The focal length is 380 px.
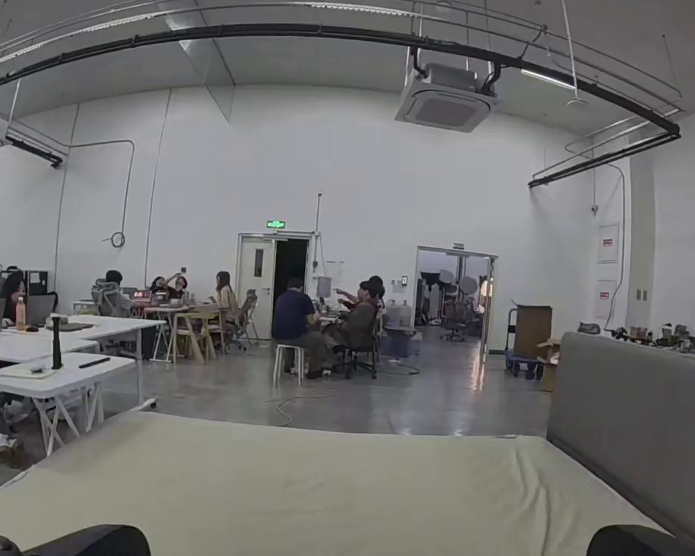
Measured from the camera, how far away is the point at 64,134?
7.157 meters

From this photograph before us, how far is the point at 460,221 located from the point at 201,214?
16.927 ft

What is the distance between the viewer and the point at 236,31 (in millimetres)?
3320

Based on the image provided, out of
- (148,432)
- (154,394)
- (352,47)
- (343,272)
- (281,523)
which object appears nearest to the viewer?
(281,523)

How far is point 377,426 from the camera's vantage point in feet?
10.125

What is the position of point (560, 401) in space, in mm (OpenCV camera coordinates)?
(944, 517, 1448)

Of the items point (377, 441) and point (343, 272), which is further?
point (343, 272)

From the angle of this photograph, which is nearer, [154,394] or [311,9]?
[154,394]

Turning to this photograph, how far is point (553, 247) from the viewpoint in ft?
24.563

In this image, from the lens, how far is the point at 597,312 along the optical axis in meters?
7.107

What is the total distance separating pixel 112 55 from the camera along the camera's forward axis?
5.568 m

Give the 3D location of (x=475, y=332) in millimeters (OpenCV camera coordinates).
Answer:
(2806, 1151, 7947)

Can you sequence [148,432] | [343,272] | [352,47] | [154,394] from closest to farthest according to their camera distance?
[148,432] < [154,394] < [352,47] < [343,272]

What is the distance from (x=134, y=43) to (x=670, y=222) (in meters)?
9.117

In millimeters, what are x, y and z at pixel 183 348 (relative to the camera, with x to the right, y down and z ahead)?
(-2331, 942, 5025)

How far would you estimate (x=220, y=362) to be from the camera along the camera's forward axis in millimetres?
5060

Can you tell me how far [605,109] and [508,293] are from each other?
4.333m

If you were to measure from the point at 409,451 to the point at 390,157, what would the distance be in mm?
6863

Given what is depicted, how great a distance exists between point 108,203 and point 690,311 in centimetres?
1177.7

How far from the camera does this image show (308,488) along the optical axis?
1.019 m

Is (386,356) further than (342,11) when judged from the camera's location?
Yes

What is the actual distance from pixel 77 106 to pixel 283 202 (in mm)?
5895

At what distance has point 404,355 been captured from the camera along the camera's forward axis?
20.895 ft
